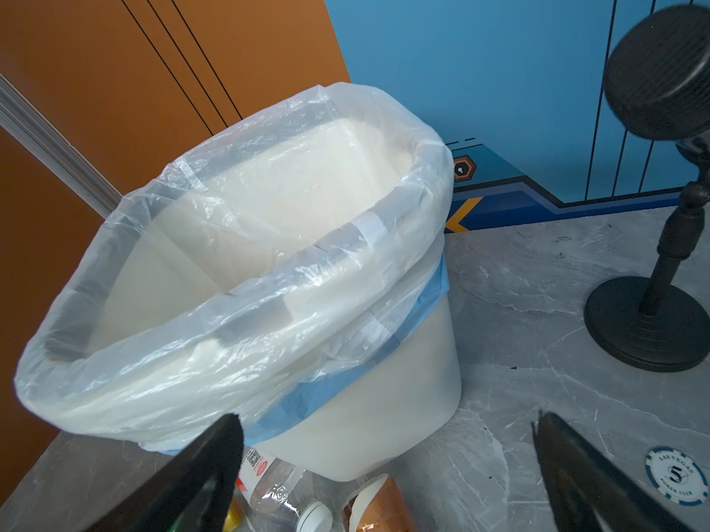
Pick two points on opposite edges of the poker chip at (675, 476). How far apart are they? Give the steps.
True size ≈ 4.1 cm
Edge pixels: (660, 493), (692, 459)
Size in pixels = √((692 - 660)² + (493 - 459)²) = 47 px
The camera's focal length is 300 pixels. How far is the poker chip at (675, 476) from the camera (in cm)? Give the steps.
Depth = focal length × true size / size in pixels = 300 × 4.1 / 47 = 26.2 cm
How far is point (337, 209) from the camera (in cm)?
35.7
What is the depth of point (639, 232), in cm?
43.6
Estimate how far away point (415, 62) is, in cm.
40.1
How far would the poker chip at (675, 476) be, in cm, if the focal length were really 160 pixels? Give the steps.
Depth = focal length × true size / size in pixels = 160 × 4.1 / 47 = 14.0 cm
